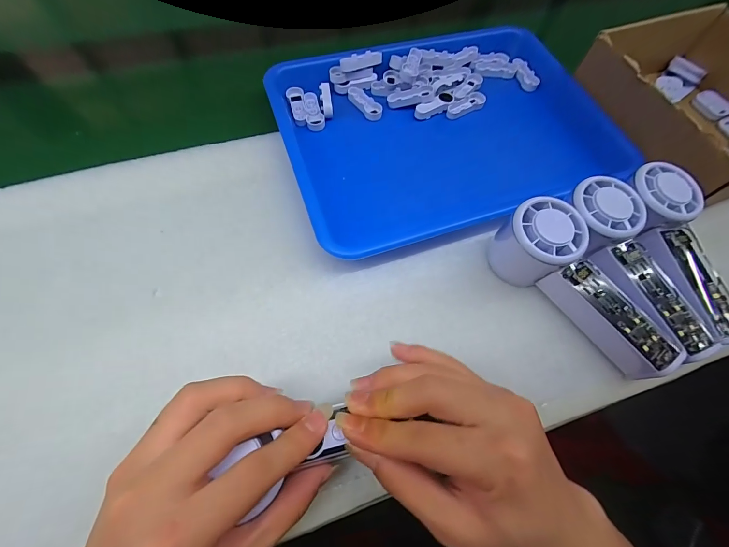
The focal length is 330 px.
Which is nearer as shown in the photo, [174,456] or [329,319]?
[174,456]

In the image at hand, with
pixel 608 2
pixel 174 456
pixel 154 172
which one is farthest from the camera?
pixel 608 2

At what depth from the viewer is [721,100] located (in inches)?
16.14

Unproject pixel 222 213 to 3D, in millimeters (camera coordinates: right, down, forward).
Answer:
(-134, -56, 314)

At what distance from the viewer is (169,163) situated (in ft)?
1.07

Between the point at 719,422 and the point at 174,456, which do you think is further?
the point at 719,422

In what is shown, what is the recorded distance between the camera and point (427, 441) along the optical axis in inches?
6.81

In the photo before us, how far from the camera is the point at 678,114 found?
1.004 ft

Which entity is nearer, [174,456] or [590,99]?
[174,456]

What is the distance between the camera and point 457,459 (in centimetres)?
16.5

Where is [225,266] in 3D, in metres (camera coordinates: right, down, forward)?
(-0.121, -0.006, 0.292)

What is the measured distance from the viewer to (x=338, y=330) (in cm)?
26.8

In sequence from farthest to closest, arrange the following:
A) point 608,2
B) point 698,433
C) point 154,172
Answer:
point 608,2 > point 698,433 > point 154,172

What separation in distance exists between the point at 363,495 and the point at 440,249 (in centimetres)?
20.5

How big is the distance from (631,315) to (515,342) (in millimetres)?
84

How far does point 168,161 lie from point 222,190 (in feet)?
0.20

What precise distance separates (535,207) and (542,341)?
0.355 feet

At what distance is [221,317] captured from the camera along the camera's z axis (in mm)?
272

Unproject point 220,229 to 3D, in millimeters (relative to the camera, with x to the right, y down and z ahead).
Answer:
(-132, -41, 307)

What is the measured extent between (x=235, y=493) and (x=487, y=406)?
127mm

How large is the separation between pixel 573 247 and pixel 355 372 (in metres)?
0.19

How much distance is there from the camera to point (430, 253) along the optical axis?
0.31 metres

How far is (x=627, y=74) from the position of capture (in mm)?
333
